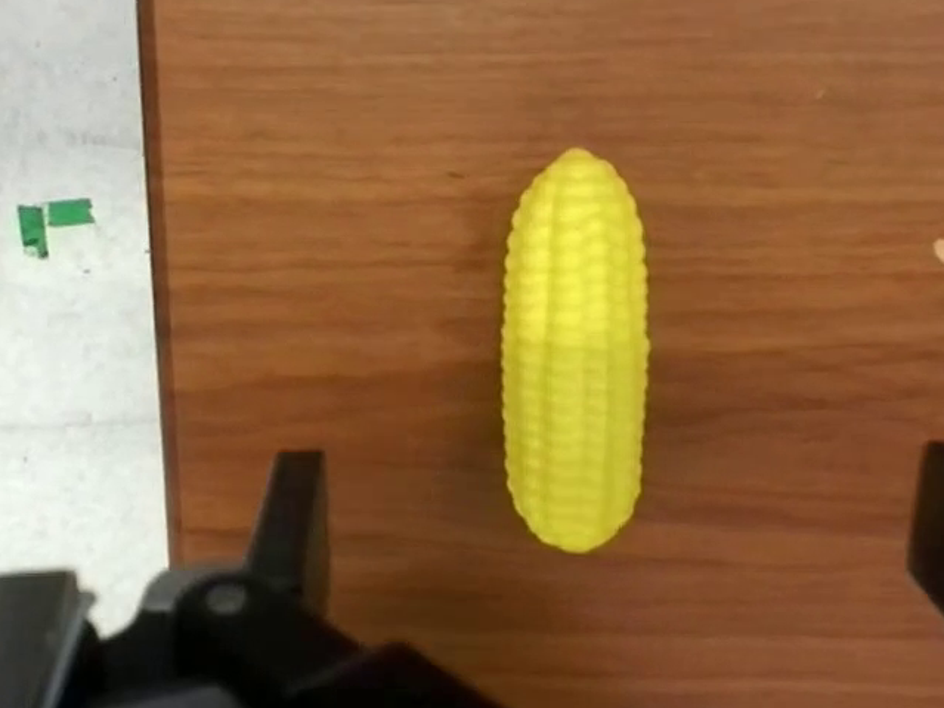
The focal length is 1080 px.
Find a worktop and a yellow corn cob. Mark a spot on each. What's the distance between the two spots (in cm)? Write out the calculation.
Worktop: pixel (816, 135), depth ≈ 25.9 cm
Yellow corn cob: pixel (578, 354), depth ≈ 22.7 cm
Difference in the image plane ≈ 8.1 cm
Depth difference = 25.9 - 22.7 = 3.2 cm
Distance = sqrt(difference in the image plane^2 + depth difference^2) = sqrt(8.1^2 + 3.2^2) = 8.7 cm
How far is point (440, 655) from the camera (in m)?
0.296
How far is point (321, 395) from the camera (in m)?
0.280
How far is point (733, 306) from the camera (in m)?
0.270
